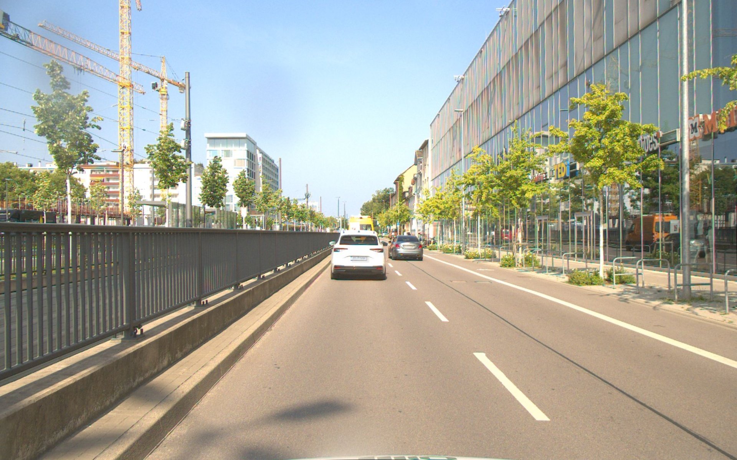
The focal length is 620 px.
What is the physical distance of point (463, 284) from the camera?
19.1 m

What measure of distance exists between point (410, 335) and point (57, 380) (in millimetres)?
6041

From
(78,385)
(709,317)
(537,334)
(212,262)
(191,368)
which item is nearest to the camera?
(78,385)

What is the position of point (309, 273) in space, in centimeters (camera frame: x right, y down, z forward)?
(-215, 151, 2068)

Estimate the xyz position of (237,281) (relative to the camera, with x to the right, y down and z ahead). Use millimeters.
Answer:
(-2337, 888, 10537)

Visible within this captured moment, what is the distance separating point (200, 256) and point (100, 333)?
316cm

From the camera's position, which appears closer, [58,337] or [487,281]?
[58,337]

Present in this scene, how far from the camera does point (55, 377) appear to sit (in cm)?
423

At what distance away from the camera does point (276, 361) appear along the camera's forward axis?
7.49 m

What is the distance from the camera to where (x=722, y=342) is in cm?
936

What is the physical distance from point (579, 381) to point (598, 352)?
1922 millimetres

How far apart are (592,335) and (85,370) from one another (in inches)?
303

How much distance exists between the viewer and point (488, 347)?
8.46 m

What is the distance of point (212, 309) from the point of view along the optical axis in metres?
7.98

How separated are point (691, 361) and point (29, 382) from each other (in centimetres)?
733

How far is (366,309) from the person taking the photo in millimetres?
12594

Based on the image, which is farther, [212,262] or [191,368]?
[212,262]

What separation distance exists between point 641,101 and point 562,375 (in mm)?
20906

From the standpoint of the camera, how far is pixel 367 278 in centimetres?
2129

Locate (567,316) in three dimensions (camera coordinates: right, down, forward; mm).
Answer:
(3733, 1665, 12011)

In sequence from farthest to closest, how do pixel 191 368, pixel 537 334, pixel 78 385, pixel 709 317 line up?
pixel 709 317 → pixel 537 334 → pixel 191 368 → pixel 78 385

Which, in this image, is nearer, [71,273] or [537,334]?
[71,273]

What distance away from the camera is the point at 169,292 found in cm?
681
